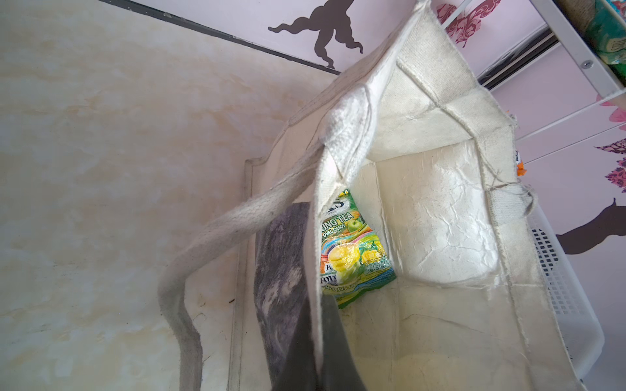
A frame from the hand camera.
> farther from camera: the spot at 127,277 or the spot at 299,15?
The spot at 299,15
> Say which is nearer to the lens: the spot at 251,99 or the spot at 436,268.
The spot at 436,268
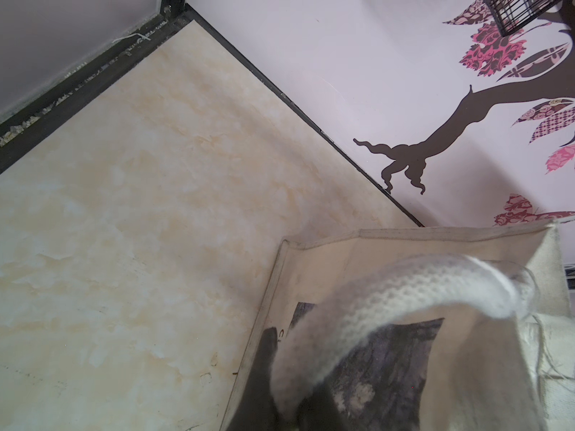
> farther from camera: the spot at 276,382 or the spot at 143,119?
The spot at 143,119
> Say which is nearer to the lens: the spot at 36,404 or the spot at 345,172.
The spot at 36,404
